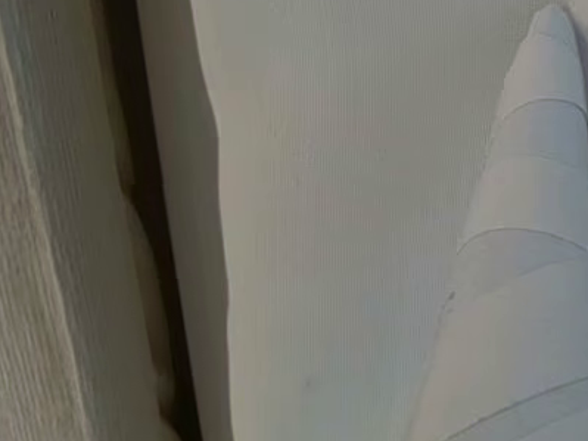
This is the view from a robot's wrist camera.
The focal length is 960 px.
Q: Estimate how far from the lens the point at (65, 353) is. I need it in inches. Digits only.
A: 10.7
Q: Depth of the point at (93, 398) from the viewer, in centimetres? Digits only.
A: 27.4
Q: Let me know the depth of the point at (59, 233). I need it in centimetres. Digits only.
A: 25.0
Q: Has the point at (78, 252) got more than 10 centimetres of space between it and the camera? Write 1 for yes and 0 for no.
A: 1
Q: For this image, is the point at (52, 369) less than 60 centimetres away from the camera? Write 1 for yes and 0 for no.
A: 1
